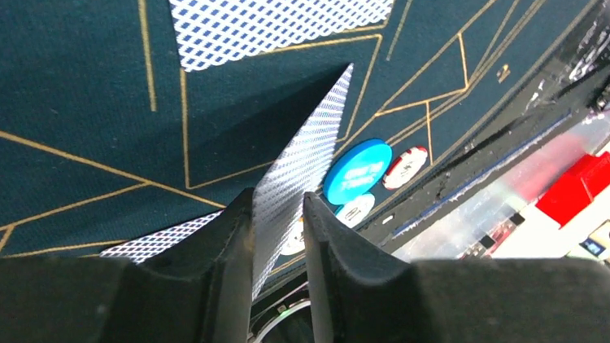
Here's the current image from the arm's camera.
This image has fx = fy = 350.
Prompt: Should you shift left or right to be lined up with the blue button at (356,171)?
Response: Right.

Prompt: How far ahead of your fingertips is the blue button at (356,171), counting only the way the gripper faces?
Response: About 4.5 cm.

